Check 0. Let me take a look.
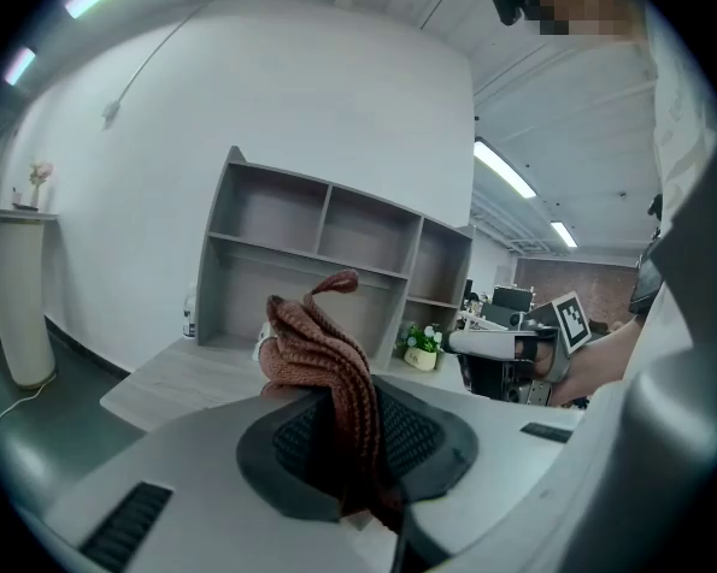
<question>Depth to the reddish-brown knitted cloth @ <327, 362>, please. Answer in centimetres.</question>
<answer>9 cm</answer>
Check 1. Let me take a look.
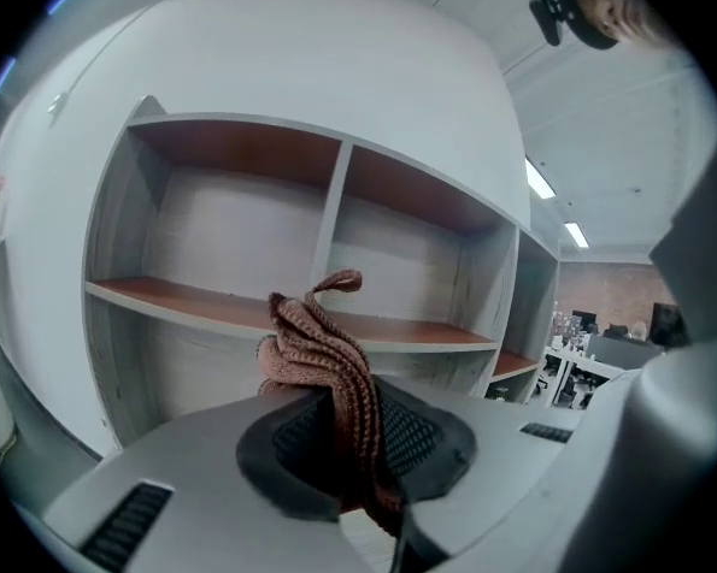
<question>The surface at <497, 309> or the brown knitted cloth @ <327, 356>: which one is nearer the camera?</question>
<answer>The brown knitted cloth @ <327, 356></answer>
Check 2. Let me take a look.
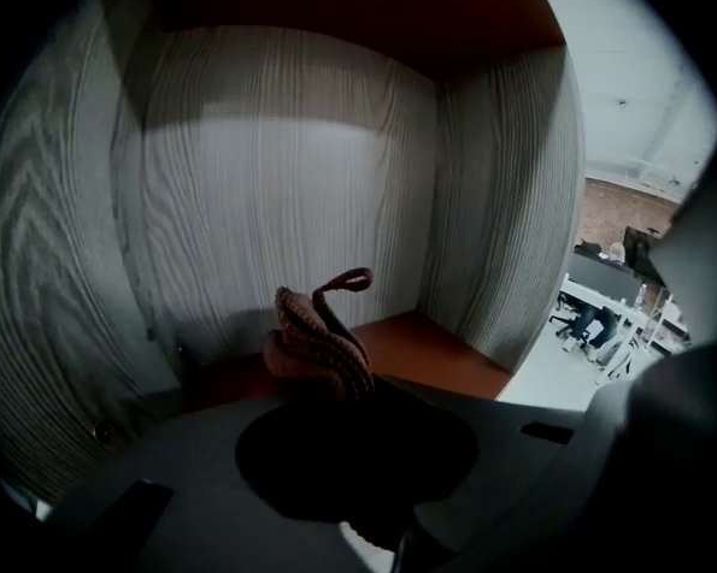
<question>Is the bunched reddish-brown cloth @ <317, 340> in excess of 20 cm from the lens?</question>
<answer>Nope</answer>
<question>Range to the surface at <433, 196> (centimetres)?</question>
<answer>17 cm</answer>
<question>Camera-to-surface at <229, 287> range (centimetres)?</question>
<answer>11 cm</answer>
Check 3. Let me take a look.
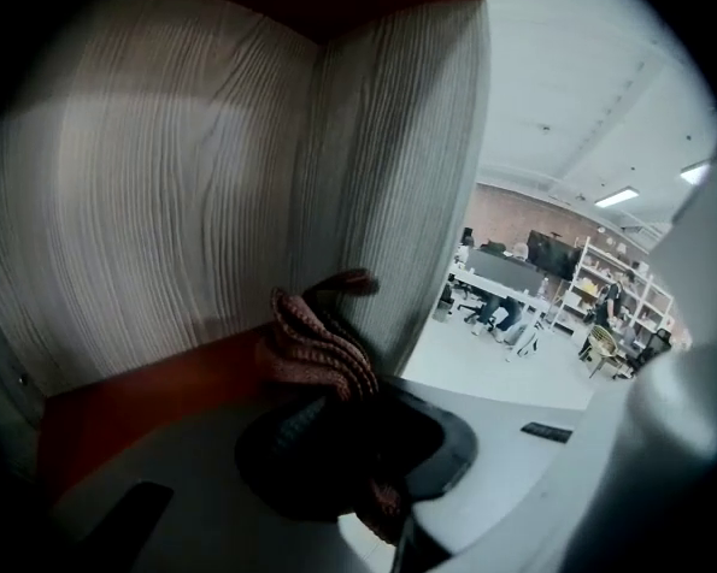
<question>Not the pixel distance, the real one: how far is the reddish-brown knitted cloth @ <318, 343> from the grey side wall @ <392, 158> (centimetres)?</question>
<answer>10 cm</answer>
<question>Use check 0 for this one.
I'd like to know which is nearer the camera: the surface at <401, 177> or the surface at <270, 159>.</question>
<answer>The surface at <270, 159></answer>
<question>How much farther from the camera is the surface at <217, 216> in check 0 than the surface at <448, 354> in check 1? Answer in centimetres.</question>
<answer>8 cm</answer>
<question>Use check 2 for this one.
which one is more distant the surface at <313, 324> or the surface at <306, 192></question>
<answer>The surface at <306, 192></answer>
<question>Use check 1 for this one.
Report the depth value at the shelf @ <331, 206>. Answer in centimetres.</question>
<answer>16 cm</answer>
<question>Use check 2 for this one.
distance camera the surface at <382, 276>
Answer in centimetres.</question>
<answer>18 cm</answer>
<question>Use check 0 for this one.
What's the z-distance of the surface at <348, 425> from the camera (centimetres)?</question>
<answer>9 cm</answer>
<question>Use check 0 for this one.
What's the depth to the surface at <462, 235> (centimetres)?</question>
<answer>63 cm</answer>
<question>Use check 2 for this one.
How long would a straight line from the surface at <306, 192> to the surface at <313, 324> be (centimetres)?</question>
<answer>9 cm</answer>
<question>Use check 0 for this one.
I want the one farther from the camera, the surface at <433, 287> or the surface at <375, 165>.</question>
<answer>The surface at <433, 287></answer>
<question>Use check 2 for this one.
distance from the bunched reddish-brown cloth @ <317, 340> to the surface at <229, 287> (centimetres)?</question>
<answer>8 cm</answer>
